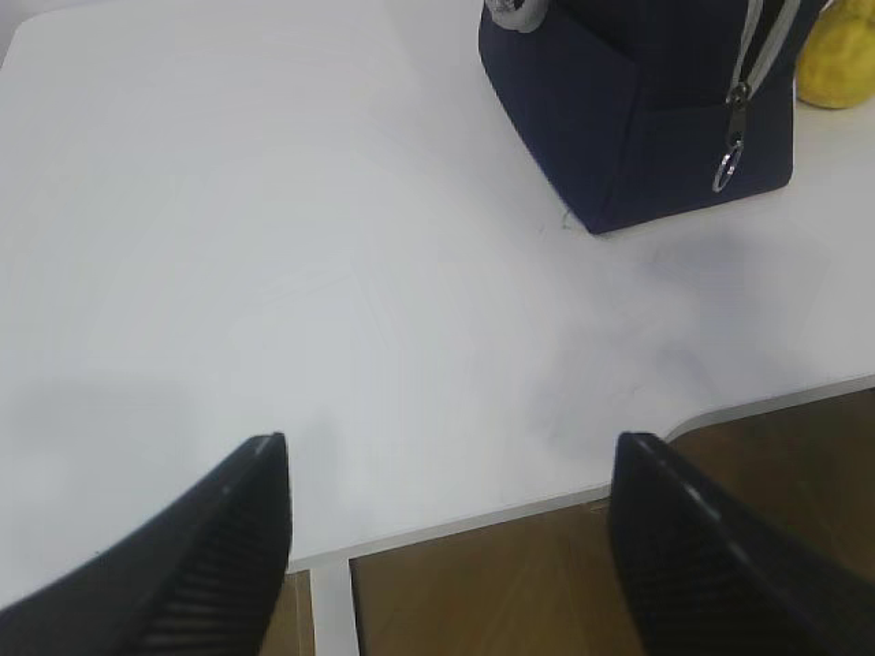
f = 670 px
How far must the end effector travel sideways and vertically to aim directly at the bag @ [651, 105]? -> Go 10.5 cm right and 4.4 cm up.
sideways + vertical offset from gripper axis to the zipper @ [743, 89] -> The gripper should go 15.1 cm right and 5.2 cm up.
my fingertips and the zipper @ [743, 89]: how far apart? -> About 30.6 cm straight-line.
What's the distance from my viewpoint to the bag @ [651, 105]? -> About 34.5 cm.
